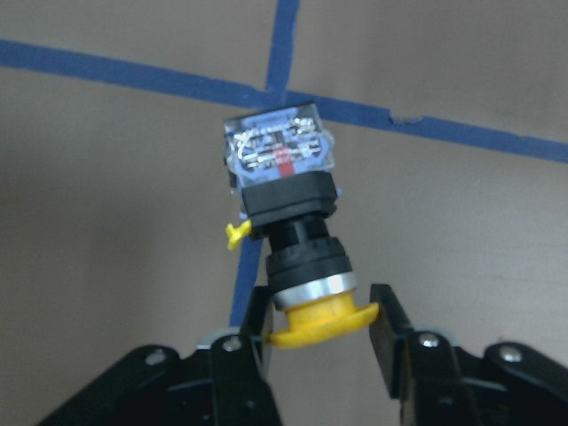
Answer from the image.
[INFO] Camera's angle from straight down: 17 degrees
